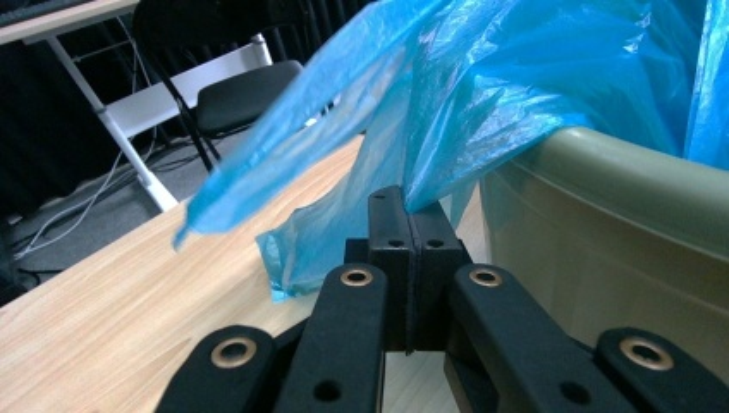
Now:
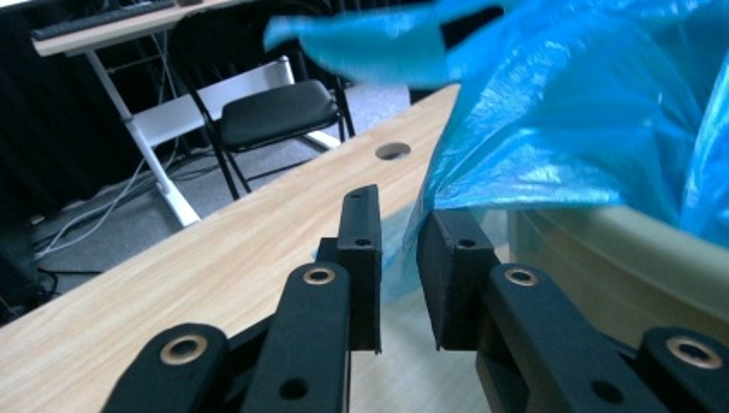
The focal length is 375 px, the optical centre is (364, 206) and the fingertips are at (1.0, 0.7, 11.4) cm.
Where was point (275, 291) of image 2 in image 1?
[249, 276]
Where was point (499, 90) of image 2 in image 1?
[454, 29]
